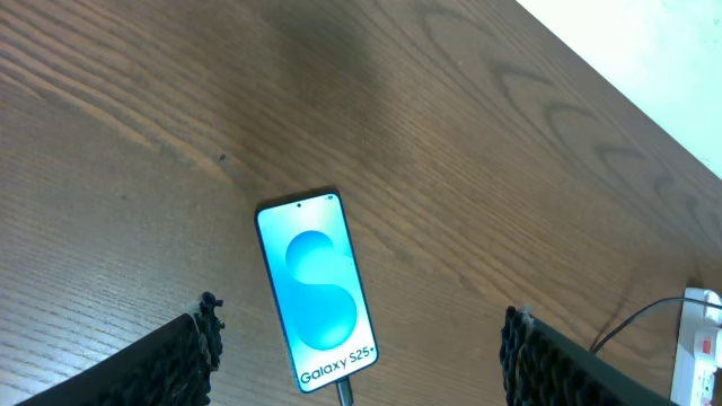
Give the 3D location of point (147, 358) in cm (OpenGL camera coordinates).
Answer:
(-4.3, -3.0, -7.2)

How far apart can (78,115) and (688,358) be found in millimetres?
753

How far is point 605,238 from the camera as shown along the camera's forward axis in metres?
0.478

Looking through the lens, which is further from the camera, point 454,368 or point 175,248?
point 454,368

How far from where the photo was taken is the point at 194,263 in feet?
0.911

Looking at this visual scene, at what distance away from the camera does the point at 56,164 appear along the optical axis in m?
0.247

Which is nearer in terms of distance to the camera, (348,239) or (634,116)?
(348,239)

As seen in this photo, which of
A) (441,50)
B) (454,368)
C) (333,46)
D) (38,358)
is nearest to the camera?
(38,358)

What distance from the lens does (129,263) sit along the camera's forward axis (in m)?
0.260

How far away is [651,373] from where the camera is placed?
0.498 metres

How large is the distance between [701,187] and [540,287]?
1.310 feet

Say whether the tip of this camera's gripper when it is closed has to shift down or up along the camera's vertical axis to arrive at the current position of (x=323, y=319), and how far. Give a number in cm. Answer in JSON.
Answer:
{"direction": "down", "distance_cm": 6.3}

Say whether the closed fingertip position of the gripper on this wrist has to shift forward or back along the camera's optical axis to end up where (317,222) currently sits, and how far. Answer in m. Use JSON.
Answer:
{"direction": "forward", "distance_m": 0.214}

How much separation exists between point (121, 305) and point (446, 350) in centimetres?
28.5

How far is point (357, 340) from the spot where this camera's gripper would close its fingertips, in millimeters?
236

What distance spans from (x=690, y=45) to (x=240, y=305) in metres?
0.558

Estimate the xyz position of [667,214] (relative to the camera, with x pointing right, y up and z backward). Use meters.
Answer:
(0.454, -0.017, -0.543)

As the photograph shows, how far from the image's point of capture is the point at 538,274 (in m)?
0.423

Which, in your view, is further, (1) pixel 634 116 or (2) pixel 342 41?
(1) pixel 634 116

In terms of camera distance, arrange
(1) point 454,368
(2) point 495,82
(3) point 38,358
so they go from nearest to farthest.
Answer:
(3) point 38,358 → (1) point 454,368 → (2) point 495,82

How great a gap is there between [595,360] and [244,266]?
0.866ft

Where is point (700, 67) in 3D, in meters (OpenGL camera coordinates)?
(0.407, 0.165, -0.440)

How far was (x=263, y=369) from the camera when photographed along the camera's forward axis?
29.2 cm

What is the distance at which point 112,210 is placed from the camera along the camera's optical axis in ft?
0.847

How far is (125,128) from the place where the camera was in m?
0.265

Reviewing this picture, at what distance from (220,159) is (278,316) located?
13.5 cm

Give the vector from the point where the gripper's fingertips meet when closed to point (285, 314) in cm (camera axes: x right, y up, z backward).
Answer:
(-6.2, -5.5, -19.9)
